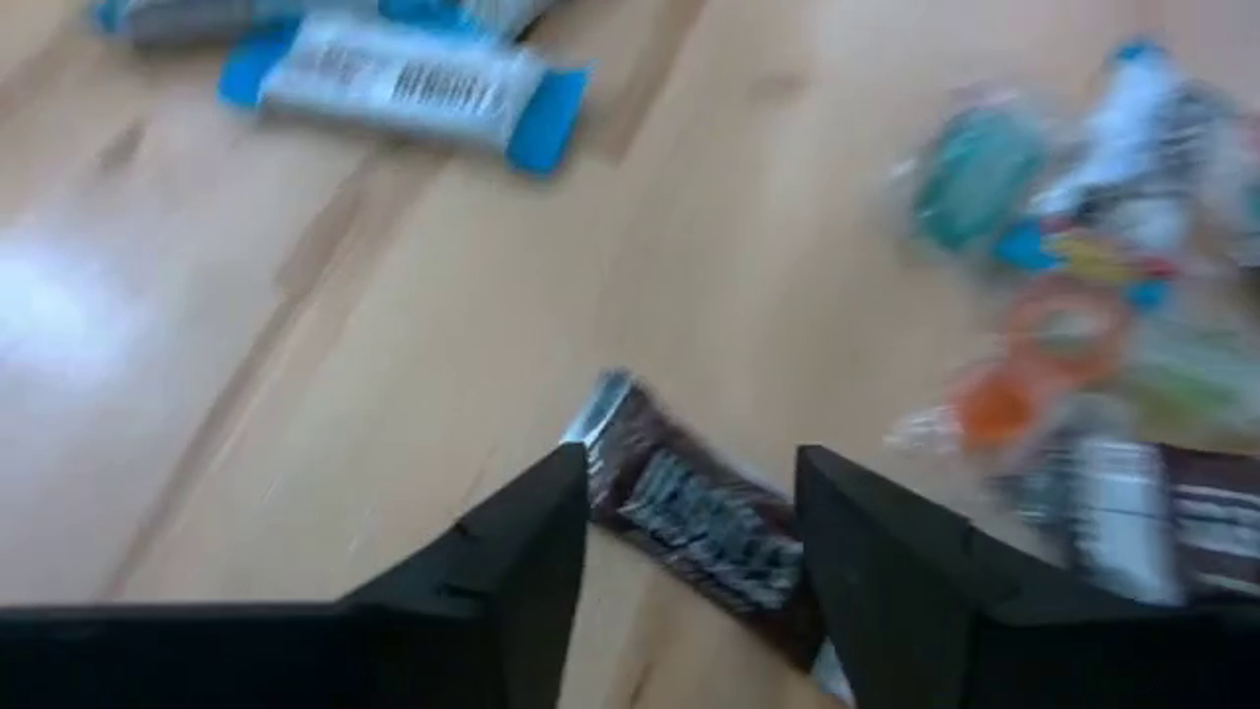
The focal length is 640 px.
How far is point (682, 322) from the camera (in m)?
0.148
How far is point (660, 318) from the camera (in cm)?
14.9
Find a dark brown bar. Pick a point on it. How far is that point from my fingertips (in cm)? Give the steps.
Where the fingertips would meet: at (694, 471), depth ~ 11.0 cm
Dark brown bar: at (699, 530), depth ~ 12.6 cm
Forward = object depth - fingertip depth = 12.6 - 11.0 = 1.6 cm
Right of the fingertips ~ 0.3 cm
Down from the fingertips ~ 1.5 cm
Straight-line distance = sqrt(forward**2 + right**2 + down**2) = sqrt(1.6**2 + 0.3**2 + 1.5**2) = 2.2 cm
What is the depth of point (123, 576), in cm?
12.4
